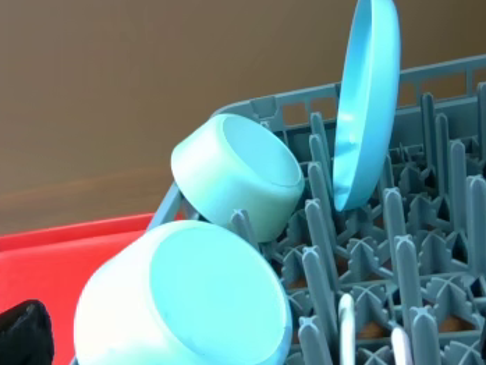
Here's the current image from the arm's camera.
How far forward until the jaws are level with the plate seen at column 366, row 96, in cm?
21.0cm from the fingertips.
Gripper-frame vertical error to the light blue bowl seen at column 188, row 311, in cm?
The gripper should go 8.2cm down.
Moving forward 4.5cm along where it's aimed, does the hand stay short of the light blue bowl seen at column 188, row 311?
yes
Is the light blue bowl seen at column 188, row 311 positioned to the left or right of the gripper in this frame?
From what I can see, left.
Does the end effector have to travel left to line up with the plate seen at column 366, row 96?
no
